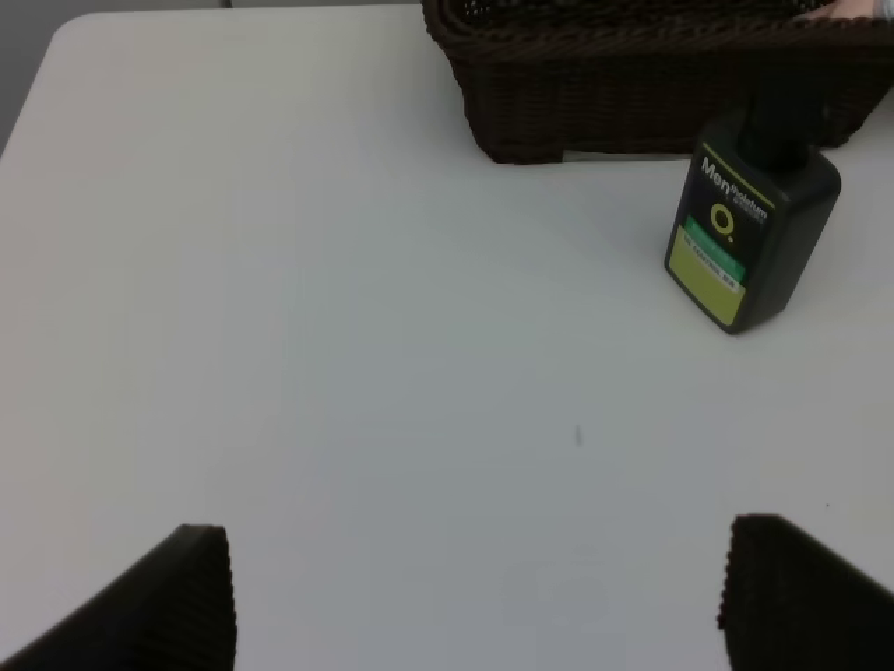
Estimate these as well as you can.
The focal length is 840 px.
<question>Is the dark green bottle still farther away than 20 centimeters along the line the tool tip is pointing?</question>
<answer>yes</answer>
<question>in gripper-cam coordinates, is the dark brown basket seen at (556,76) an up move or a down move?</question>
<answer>Direction: up.</answer>
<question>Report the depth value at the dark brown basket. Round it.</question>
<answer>Around 46 centimeters.</answer>
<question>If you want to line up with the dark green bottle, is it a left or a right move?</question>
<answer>Going by the photo, right.</answer>
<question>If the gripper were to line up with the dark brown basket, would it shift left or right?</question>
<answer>Should be right.</answer>
